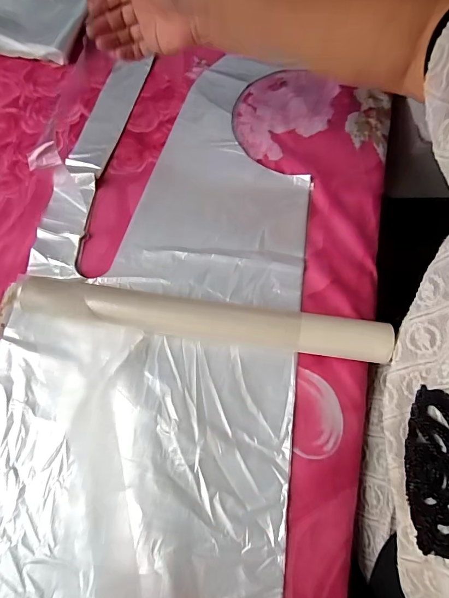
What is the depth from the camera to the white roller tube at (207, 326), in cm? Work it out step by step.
Edge pixels: (18, 295), (393, 345)
Actual size across the line of sight: about 38.0 cm
Size in pixels = sqrt((393 - 18)^2 + (345 - 295)^2) = 378 px
Focal length: about 350 px
Distance from the camera = focal length * actual size / size in pixels = 350 * 38.0 / 378 = 35.2 cm
